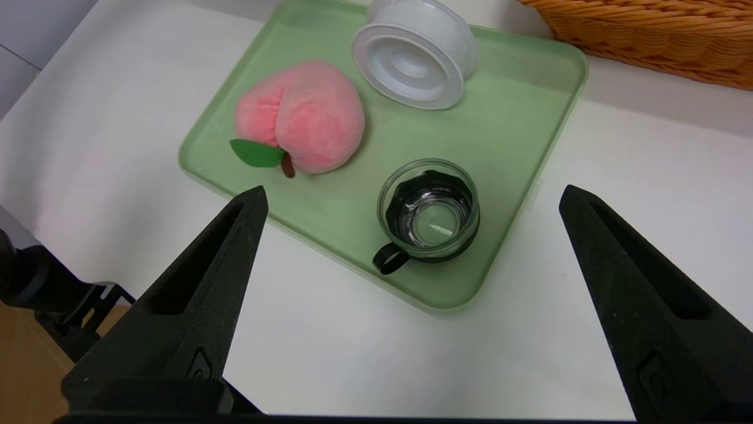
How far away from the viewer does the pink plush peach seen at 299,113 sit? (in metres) 0.31 metres or so.
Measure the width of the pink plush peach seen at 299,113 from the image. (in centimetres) About 10 centimetres.
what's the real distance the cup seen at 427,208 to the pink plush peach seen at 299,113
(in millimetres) Looks like 134 millimetres.
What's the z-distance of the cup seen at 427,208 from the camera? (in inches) Roughly 13 inches from the viewpoint.
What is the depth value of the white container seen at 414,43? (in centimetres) About 29 centimetres from the camera.
